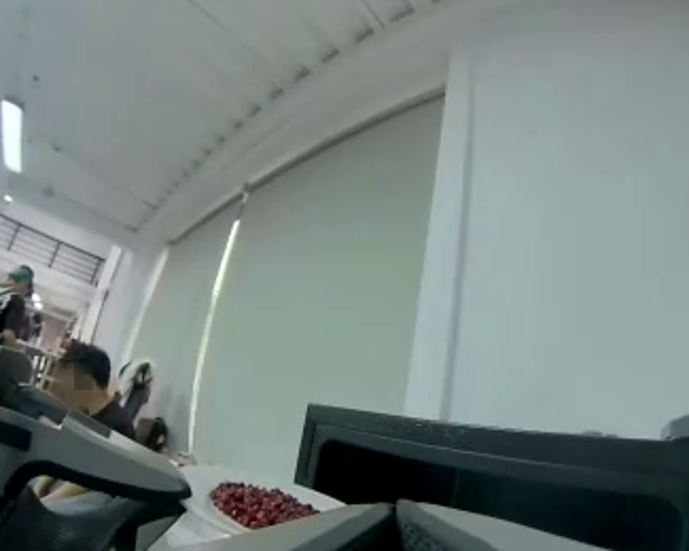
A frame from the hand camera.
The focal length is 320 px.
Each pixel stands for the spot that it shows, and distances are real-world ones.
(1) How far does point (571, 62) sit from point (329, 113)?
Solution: Roughly 157.8 cm in a straight line.
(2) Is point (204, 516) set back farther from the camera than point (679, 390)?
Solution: no
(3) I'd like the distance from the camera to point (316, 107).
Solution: Around 223.7 cm.
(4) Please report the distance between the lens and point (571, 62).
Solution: 96.2 cm or so.
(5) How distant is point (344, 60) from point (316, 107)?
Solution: About 36.6 cm, straight-line.
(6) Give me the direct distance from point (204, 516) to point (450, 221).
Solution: They're about 93.7 cm apart.
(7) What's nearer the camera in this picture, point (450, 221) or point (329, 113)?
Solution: Point (450, 221) is nearer the lens.
